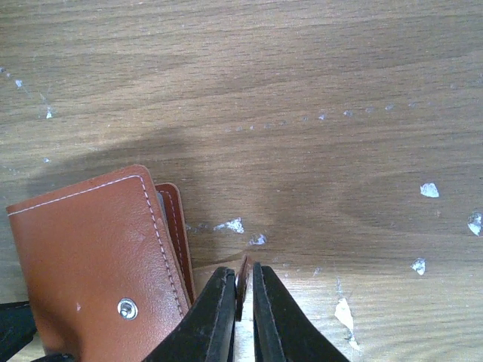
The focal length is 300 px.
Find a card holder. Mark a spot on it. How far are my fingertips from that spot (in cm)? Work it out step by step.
Where the fingertips would meet: at (244, 283), depth ≈ 9.6 cm
Card holder: at (103, 249), depth ≈ 11.2 cm
Forward = object depth - fingertip depth = 11.2 - 9.6 = 1.6 cm
Right of the fingertips ≈ -5.4 cm
Down from the fingertips ≈ -0.7 cm
Straight-line distance = sqrt(forward^2 + right^2 + down^2) = sqrt(1.6^2 + (-5.4)^2 + (-0.7)^2) = 5.7 cm
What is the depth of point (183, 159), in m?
0.130
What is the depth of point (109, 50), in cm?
13.2
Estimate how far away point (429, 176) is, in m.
0.117
